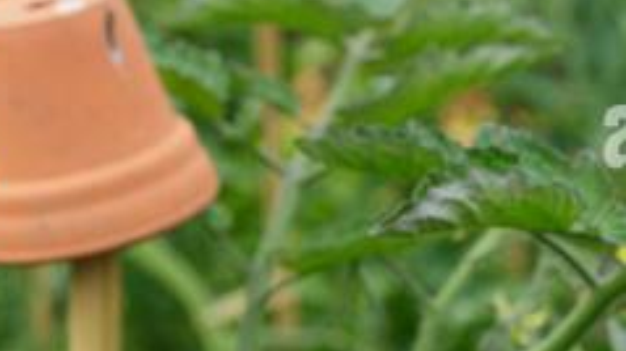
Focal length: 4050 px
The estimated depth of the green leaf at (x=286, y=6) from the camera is 118.4 centimetres.
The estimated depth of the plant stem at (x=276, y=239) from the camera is 116.5 centimetres.
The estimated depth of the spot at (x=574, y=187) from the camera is 96.7 centimetres.
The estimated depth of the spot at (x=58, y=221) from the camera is 113.9 centimetres.
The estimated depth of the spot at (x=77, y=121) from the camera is 114.4 centimetres.
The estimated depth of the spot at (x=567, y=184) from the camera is 96.4 centimetres.
